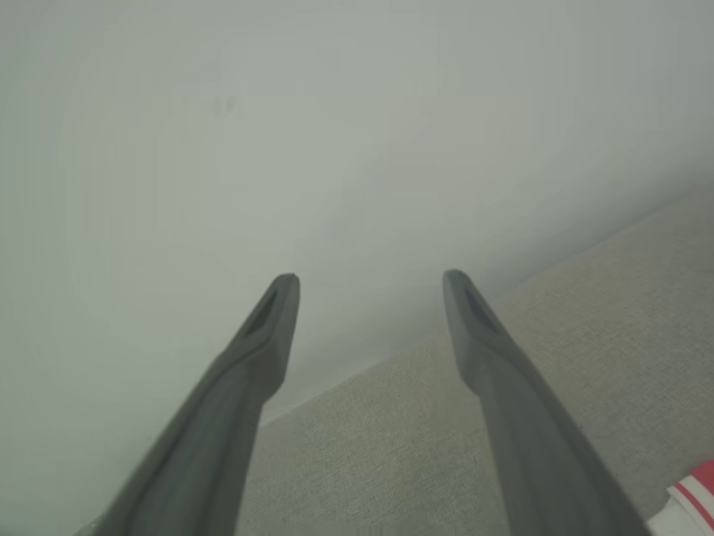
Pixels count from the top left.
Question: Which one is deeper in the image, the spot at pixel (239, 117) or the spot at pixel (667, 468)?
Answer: spot at pixel (239, 117)

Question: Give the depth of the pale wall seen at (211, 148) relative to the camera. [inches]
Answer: 14.3

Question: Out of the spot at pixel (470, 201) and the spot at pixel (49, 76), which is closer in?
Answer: spot at pixel (49, 76)

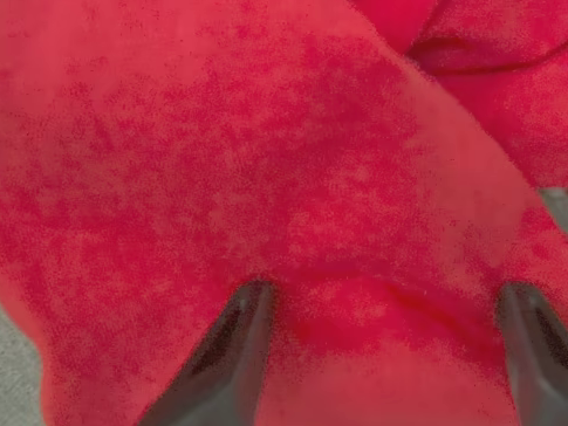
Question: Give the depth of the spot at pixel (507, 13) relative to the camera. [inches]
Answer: 4.1

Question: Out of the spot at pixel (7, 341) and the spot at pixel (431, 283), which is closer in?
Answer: spot at pixel (431, 283)

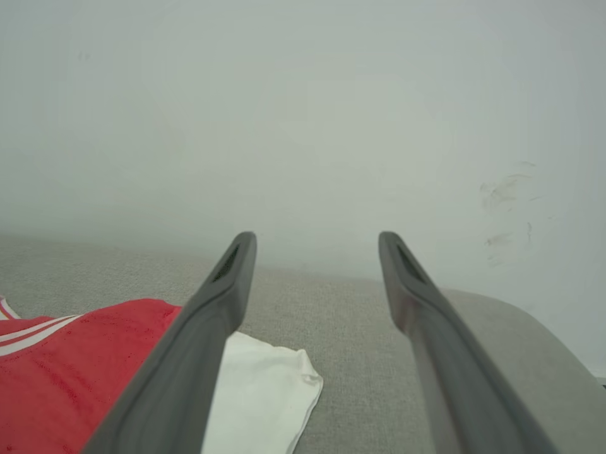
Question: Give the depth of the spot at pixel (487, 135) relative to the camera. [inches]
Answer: 19.5

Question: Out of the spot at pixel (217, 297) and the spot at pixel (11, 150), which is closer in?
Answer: spot at pixel (217, 297)

